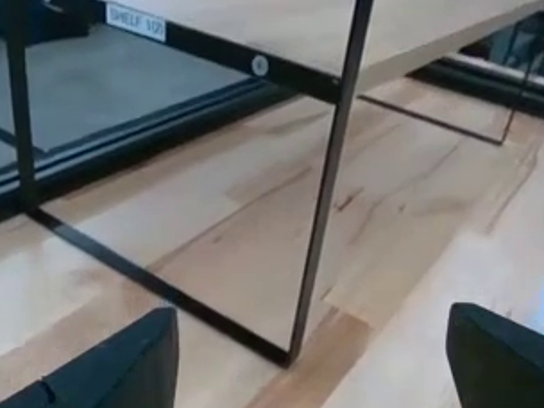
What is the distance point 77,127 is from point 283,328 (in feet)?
7.397

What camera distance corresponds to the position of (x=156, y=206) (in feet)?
1.318

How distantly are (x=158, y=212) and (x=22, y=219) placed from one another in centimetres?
8.7

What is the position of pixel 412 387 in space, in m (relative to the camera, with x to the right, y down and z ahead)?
(0.070, 0.092, 0.287)

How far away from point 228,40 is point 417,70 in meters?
0.562

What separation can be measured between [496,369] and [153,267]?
0.905ft

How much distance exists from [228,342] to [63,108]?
2458 mm

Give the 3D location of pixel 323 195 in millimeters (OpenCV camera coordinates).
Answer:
(21, -3, 247)

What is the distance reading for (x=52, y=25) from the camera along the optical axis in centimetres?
334.9

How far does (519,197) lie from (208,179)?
26.2 centimetres

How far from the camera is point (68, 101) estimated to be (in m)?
2.625

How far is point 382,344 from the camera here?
312 millimetres

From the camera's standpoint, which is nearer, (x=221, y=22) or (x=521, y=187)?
(x=221, y=22)

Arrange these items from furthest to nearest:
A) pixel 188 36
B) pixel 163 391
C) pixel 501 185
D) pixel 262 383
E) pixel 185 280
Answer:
pixel 501 185, pixel 185 280, pixel 262 383, pixel 188 36, pixel 163 391

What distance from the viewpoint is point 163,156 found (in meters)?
0.470

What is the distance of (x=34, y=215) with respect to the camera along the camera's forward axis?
14.48 inches

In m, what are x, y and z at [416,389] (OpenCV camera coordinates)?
(0.072, 0.092, 0.286)

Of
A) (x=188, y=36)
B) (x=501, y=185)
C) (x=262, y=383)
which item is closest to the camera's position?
(x=188, y=36)

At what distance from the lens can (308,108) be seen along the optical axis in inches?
24.04

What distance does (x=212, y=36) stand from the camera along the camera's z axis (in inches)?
9.58

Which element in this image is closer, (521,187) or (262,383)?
(262,383)

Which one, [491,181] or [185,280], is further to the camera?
[491,181]

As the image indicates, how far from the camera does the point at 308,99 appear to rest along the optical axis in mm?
632
